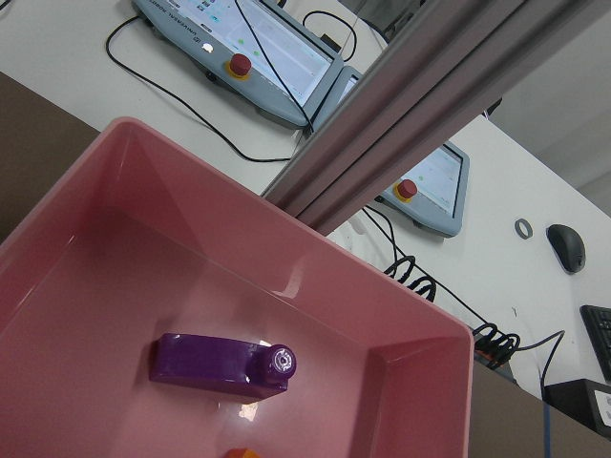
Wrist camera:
How far off is pixel (229, 244) from whoever took this picture?
around 38.0 centimetres

I'd like the distance from the camera to pixel (382, 180).
around 32.0 centimetres

How much farther into the scene does pixel (480, 342) lie than pixel (344, 440)?
around 18.6 centimetres

What's the distance to pixel (413, 322) from the camera position?
around 39.2 centimetres

